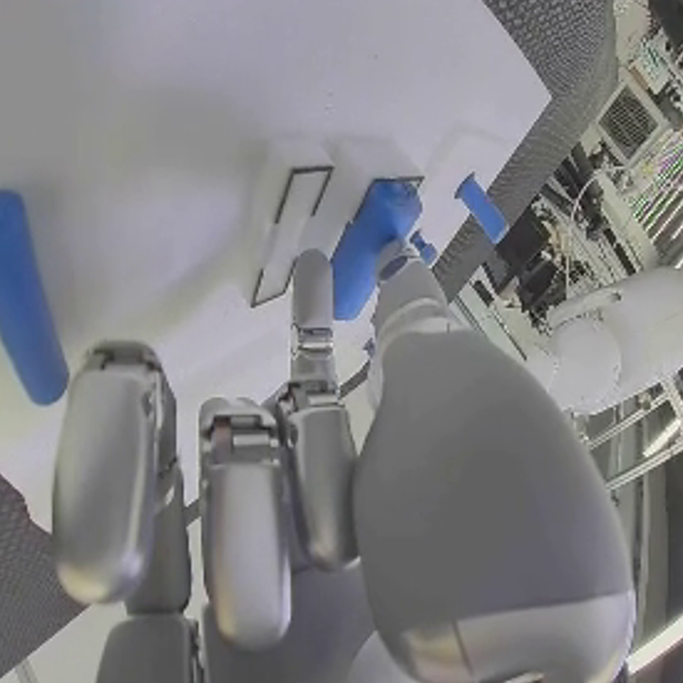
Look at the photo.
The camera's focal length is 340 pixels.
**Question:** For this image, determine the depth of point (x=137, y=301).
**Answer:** ~10.2 cm

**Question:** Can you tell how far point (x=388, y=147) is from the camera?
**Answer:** ~14.0 cm

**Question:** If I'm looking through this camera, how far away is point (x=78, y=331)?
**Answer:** ~8.8 cm

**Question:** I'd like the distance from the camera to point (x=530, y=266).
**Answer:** ~173.3 cm

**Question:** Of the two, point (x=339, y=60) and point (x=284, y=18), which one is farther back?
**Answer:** point (x=339, y=60)

